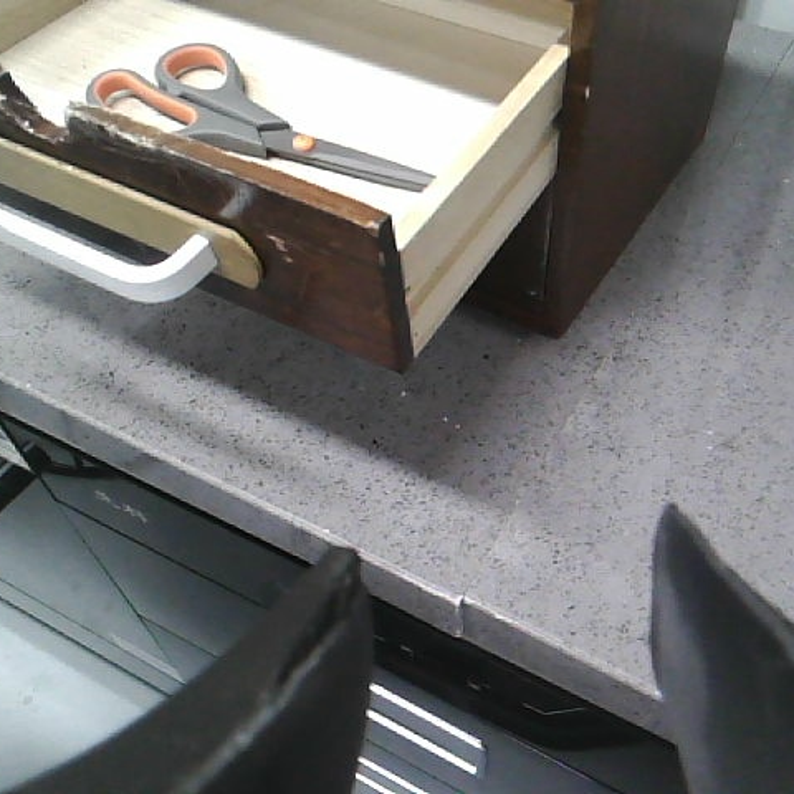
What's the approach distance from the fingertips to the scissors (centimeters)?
approximately 31.6 cm
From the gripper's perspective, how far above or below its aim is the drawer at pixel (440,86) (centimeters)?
up by 6.3 cm
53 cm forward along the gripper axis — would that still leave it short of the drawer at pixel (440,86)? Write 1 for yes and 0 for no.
0
